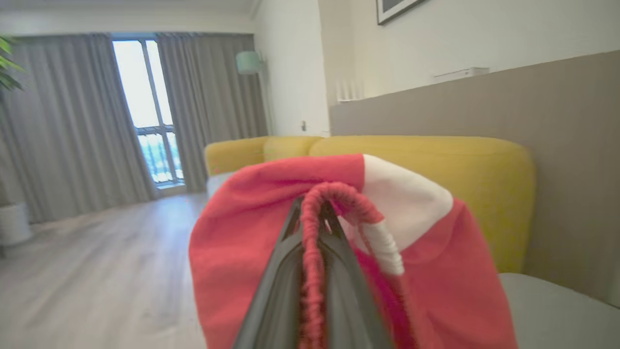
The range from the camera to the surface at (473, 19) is 102.3 cm.
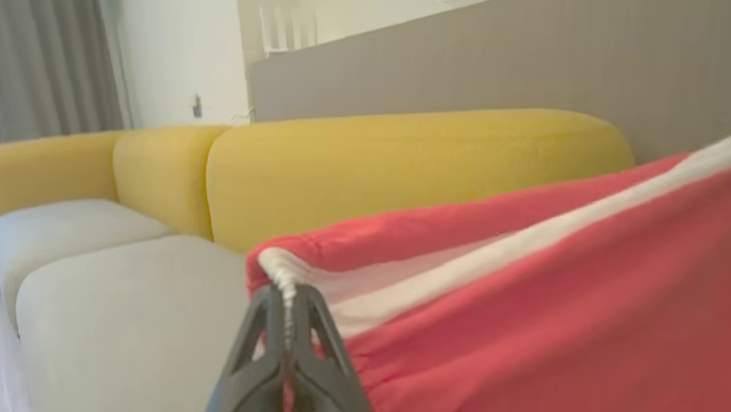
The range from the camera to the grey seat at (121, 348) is 68.3 cm.
